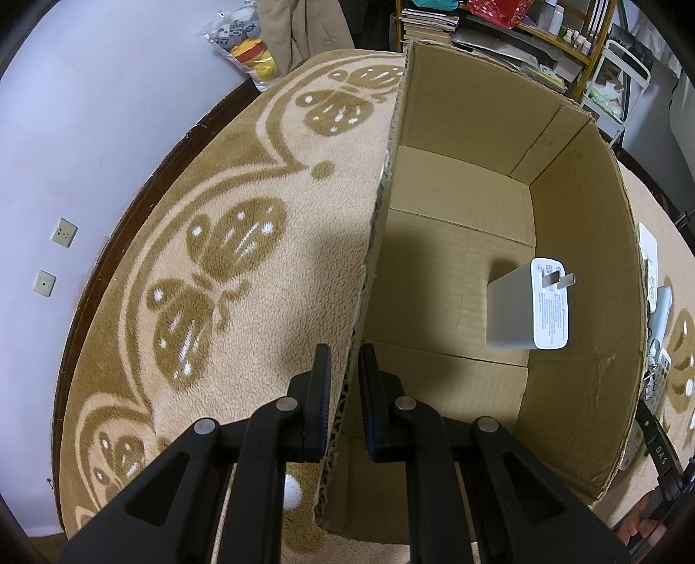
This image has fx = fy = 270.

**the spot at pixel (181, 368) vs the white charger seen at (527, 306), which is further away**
The spot at pixel (181, 368)

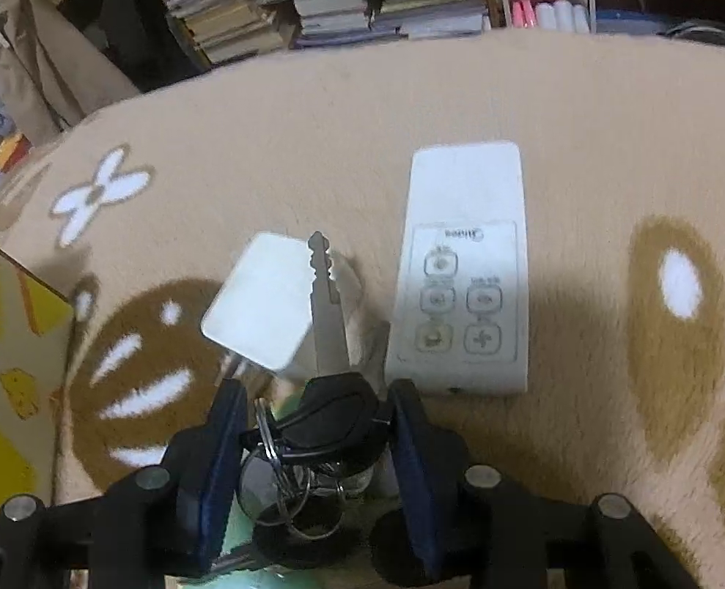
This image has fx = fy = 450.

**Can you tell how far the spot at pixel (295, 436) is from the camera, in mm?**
109 millimeters

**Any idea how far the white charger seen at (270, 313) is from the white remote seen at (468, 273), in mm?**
72 millimeters

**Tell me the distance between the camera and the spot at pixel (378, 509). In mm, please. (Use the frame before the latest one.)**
141 millimeters

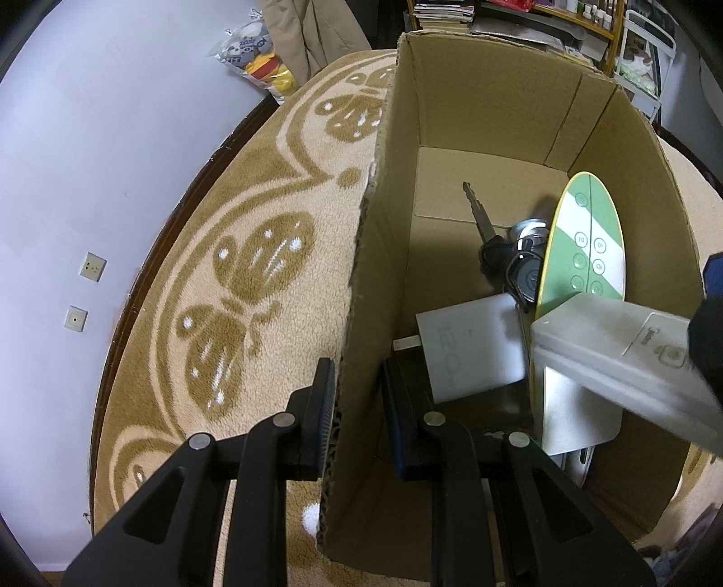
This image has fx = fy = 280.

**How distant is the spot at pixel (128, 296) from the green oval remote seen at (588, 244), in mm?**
1221 millimeters

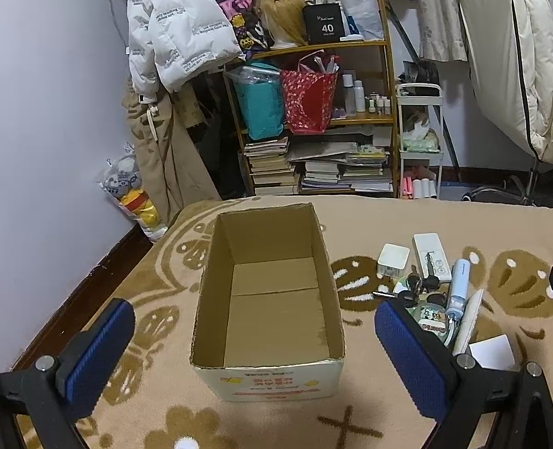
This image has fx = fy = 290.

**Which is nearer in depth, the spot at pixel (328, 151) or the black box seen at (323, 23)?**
The black box seen at (323, 23)

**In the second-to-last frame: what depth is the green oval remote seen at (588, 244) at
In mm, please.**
108 millimeters

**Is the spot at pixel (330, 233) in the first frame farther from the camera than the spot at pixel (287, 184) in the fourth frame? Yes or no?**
No

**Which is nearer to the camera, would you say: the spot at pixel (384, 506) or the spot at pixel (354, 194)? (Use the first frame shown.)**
The spot at pixel (384, 506)

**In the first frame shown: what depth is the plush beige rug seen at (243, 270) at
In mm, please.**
215 millimeters

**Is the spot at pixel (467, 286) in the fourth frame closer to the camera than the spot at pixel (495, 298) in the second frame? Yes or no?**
No

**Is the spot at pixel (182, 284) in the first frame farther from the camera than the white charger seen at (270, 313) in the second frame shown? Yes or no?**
Yes

